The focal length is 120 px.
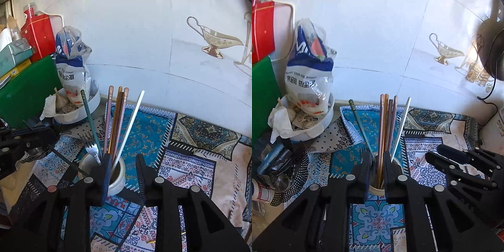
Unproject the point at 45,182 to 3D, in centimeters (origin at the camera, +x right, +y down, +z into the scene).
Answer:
(-24.6, 17.2, 27.8)

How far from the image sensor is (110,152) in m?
0.228

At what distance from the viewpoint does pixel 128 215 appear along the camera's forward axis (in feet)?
0.730

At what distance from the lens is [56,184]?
0.275m

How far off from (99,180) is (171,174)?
0.257 metres

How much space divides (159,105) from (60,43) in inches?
13.16

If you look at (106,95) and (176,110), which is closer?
(176,110)

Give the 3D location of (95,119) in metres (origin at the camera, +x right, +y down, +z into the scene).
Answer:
(-0.107, -0.024, 0.411)

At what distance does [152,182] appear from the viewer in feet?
0.251

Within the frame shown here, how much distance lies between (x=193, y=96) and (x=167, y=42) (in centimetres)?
15.5

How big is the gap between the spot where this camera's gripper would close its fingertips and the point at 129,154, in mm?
205

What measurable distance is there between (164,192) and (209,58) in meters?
0.279

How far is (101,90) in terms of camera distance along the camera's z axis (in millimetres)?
431

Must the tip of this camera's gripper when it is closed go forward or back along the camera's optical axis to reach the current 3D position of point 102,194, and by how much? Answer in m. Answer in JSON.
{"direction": "back", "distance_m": 0.058}

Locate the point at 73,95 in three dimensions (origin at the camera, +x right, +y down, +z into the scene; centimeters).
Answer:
(-15.0, -8.9, 31.1)

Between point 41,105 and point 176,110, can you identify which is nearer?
point 176,110

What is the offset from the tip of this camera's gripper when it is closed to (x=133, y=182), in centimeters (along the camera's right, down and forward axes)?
(2.2, 10.3, 14.7)

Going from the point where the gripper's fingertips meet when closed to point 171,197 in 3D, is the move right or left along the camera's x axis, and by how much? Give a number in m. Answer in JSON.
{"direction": "right", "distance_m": 0.032}

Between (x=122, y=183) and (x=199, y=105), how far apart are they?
28.2 cm

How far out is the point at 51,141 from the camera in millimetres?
123

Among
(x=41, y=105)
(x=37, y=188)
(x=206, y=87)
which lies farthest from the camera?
(x=41, y=105)

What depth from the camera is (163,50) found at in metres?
0.232

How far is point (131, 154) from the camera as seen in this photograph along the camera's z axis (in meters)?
0.328

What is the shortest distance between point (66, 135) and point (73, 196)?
0.312 metres

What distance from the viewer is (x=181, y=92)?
291 mm

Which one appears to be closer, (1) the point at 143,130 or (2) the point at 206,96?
(2) the point at 206,96

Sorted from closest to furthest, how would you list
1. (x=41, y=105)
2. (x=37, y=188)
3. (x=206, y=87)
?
(x=206, y=87), (x=37, y=188), (x=41, y=105)
